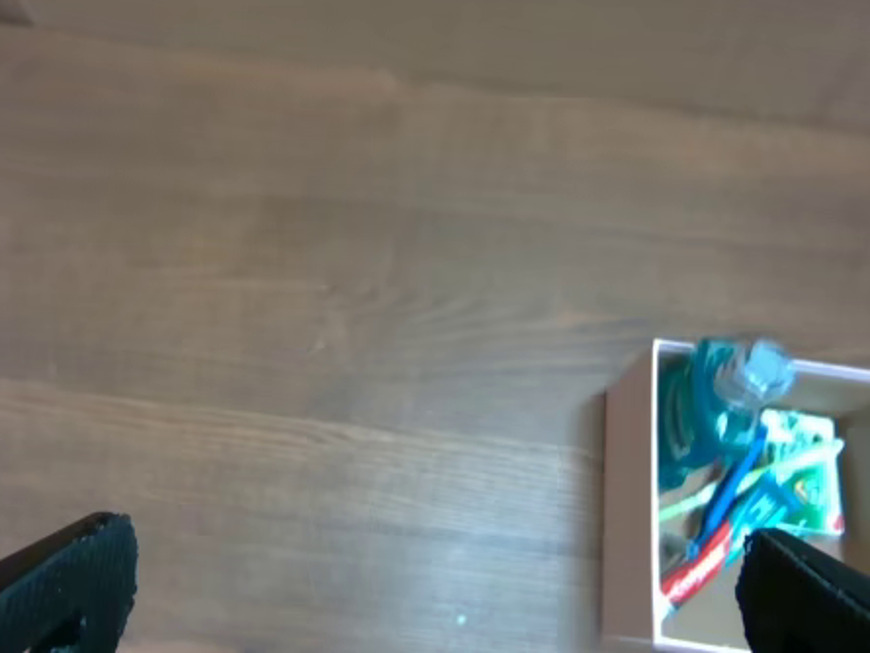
Q: How deep is the toothpaste tube at (759, 509) relative to the fingertips, in the gripper's pointing direction (centimeters)?
A: 27.7 cm
Q: Report fingertip-to-bottle at (716, 390) range. Measure in centimeters.
A: 32.1 cm
Q: Relative to the gripper, how far over to the left or right is the toothpaste tube at (759, 509) (centimeters)?
A: 23.2 cm to the right
